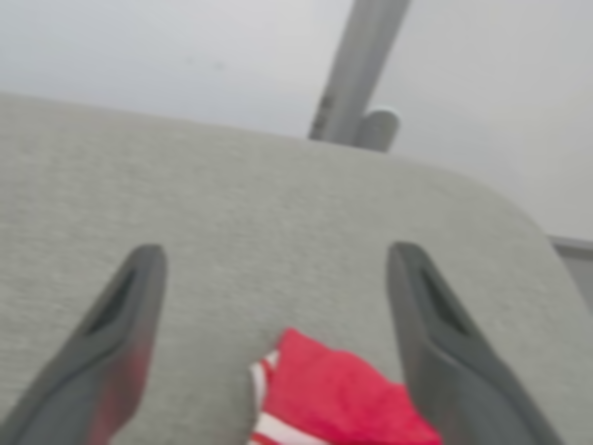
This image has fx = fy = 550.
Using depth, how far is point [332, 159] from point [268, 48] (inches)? around 7.3 in
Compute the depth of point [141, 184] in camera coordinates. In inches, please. around 12.6 in
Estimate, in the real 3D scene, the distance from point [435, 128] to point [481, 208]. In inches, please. around 11.0 in
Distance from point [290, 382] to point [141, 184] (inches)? around 5.9 in
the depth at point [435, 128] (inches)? around 26.3 in
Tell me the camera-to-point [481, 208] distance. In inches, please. around 16.1 in
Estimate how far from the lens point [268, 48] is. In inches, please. around 20.5 in
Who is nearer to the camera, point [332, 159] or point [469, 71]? point [332, 159]
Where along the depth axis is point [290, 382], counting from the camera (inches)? around 9.4 in
